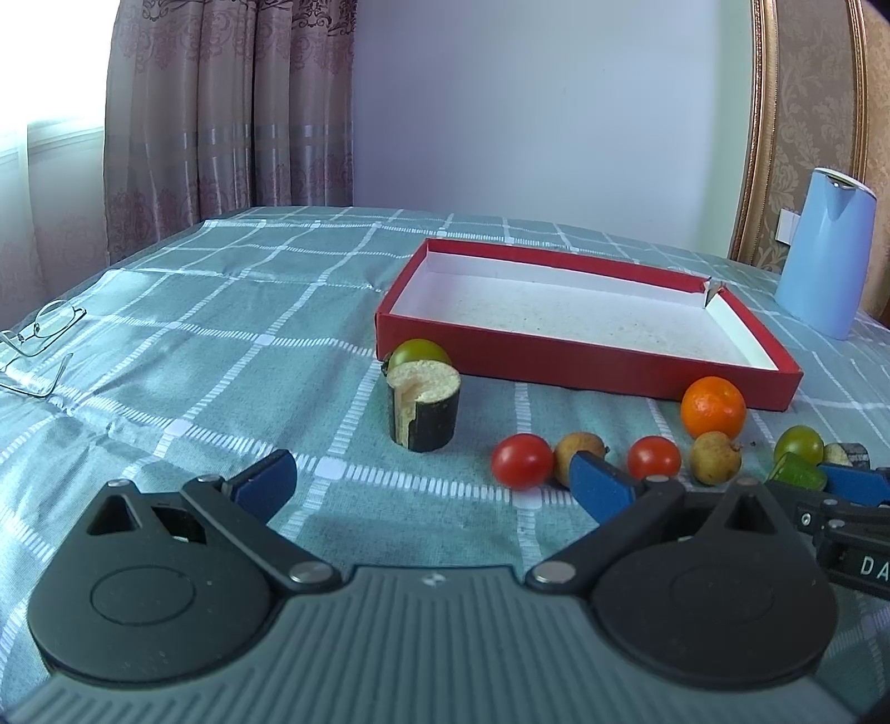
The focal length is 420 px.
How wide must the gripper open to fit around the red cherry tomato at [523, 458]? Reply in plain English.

Close to 28 millimetres.

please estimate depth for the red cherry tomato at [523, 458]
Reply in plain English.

Close to 174 millimetres.

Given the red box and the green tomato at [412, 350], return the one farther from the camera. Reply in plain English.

The red box, it's more distant.

